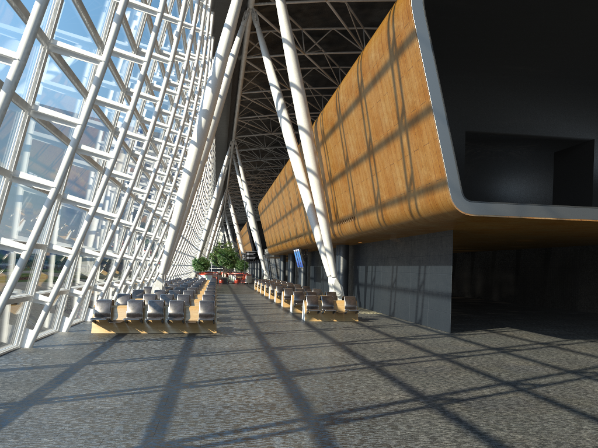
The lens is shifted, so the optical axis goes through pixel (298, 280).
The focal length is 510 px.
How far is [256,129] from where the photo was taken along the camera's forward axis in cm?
5733

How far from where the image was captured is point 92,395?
711 centimetres

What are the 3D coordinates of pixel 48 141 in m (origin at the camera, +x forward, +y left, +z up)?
(9.69, 4.71, 2.61)

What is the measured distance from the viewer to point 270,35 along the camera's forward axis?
33.6 metres

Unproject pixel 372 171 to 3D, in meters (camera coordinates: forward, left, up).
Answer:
(15.61, -2.22, 3.28)

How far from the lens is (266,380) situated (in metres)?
8.33

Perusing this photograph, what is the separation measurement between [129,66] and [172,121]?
9.58 ft

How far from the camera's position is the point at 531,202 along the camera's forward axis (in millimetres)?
20226

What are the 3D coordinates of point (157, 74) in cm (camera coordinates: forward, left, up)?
(1751, 480, 699)

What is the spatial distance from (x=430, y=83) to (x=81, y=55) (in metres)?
6.89

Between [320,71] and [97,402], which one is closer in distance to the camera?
[97,402]

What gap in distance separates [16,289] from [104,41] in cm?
559

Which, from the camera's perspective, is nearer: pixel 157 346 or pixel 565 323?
pixel 157 346

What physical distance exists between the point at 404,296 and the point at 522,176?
6890 mm

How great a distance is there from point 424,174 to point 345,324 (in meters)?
6.48

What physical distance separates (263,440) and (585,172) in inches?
703

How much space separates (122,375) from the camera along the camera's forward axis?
841 cm

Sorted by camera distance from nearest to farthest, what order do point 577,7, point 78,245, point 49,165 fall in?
point 49,165
point 78,245
point 577,7

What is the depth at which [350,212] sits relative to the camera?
62.4 feet

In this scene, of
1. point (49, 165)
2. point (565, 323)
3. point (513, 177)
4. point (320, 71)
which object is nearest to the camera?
point (49, 165)

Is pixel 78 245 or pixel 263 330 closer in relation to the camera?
pixel 78 245

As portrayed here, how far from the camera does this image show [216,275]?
55.2m

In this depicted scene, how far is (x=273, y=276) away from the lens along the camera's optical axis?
2496 inches
